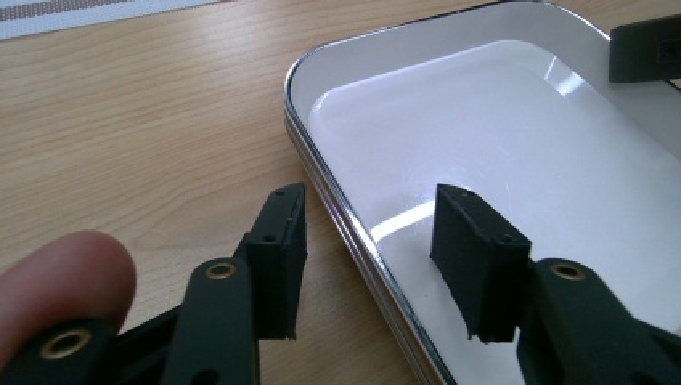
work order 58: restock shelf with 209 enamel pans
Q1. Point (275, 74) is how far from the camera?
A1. About 172mm

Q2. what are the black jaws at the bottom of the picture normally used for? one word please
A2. gripping

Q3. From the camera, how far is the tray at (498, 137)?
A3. About 158mm

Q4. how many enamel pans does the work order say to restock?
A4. the work order says to restock 209 enamel pans.

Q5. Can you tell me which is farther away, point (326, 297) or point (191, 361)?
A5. Point (326, 297)

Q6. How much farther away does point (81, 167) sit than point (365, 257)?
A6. About 51mm

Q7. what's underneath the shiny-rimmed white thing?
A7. a wooden surface

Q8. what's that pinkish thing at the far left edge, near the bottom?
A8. it's the tip of a person's finger or thumb.

